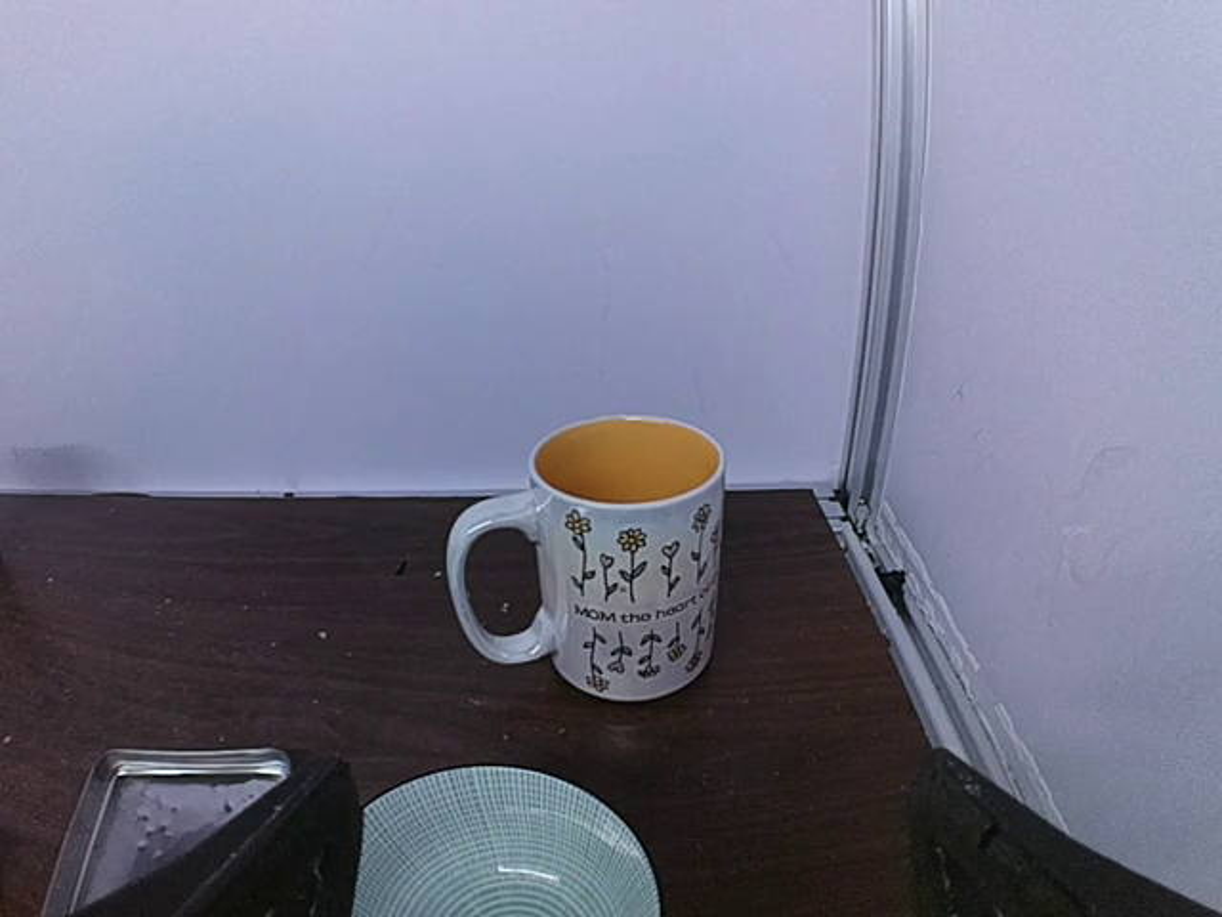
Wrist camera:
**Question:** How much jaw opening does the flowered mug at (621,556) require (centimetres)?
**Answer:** 11.9 cm

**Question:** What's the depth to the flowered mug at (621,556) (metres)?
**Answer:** 0.259 m

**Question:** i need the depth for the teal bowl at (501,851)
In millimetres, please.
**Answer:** 201 mm

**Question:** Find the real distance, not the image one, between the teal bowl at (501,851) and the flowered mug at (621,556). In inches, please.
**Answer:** 4.9 in

